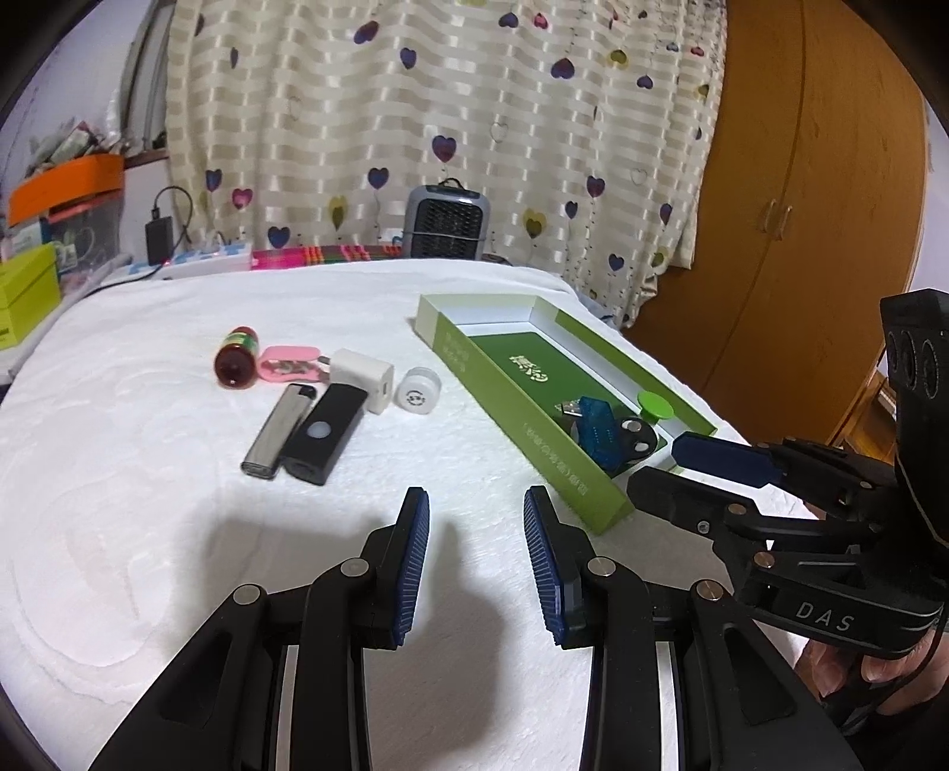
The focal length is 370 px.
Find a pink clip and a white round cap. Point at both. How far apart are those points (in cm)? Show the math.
Pink clip: at (289, 363), depth: about 23.3 cm
White round cap: at (417, 390), depth: about 23.4 cm
Difference across the image: about 9.5 cm
Depth difference = 23.4 - 23.3 = 0.1 cm
Straight-line distance = sqrt(difference across the image^2 + depth difference^2) = sqrt(9.5^2 + 0.1^2) = 9.5 cm
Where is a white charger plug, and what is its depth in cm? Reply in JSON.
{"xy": [363, 377], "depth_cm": 22.0}
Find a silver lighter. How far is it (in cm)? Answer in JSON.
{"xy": [277, 429], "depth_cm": 19.1}
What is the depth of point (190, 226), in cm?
49.2
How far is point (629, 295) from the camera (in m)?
0.98
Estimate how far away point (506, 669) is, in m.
0.12
